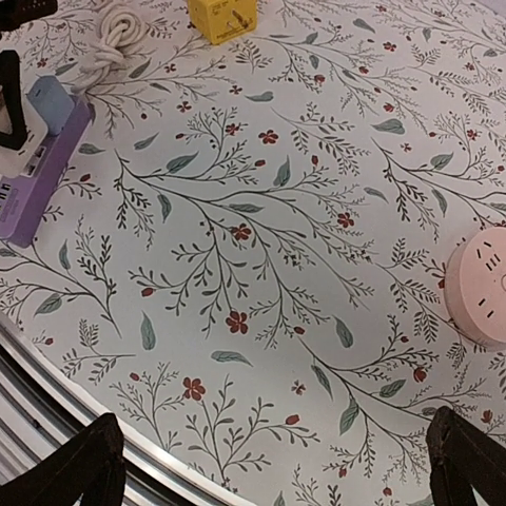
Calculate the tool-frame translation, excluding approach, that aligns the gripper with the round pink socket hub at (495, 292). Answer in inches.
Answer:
right: 7.2 and down: 2.0
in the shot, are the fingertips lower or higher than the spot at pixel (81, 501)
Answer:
higher
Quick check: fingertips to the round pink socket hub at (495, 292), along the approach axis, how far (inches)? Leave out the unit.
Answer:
6.0
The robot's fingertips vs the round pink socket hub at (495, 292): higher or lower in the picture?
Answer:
lower
